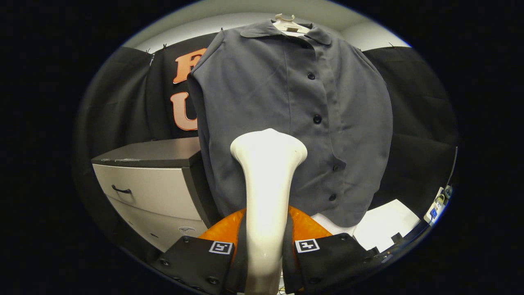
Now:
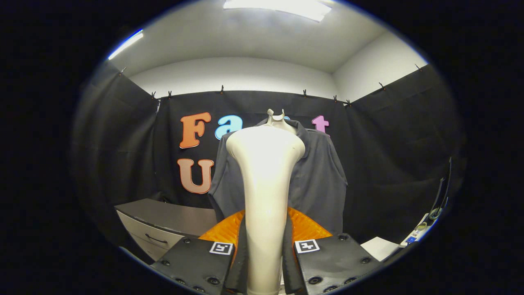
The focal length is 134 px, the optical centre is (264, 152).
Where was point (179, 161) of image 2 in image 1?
[172, 97]
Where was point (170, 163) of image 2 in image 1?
[163, 105]
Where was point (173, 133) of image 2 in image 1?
[167, 76]
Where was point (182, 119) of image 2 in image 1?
[177, 59]
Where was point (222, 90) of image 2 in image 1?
[222, 30]
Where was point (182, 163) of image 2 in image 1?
[175, 99]
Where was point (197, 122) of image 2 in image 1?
[193, 58]
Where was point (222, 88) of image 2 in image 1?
[222, 29]
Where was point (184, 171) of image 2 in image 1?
[177, 107]
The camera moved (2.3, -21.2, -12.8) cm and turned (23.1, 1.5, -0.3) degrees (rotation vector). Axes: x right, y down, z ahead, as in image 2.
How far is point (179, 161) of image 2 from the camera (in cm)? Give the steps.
In image 1: (172, 97)
Lens distortion: too large to triangulate
Depth ≈ 99.8 cm
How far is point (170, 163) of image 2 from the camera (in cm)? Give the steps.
In image 1: (163, 105)
Lens distortion: too large to triangulate
Depth ≈ 99.0 cm
